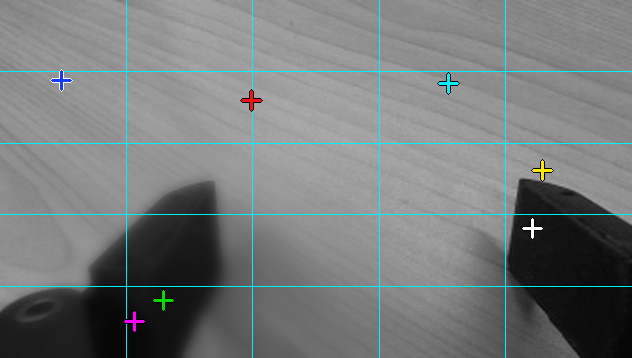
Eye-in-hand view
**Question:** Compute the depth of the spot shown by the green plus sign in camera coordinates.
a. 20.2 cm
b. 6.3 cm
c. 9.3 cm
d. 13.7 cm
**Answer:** b

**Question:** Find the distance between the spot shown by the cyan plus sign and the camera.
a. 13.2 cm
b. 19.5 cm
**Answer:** a

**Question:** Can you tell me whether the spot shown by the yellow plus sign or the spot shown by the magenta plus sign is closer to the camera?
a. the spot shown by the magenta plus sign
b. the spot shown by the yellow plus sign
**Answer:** a

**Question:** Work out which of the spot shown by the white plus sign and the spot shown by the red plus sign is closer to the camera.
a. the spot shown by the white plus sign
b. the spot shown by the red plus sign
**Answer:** a

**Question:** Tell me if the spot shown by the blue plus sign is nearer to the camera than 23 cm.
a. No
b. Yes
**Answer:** b

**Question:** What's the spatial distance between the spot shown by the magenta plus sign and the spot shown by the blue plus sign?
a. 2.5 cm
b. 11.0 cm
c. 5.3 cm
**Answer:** b

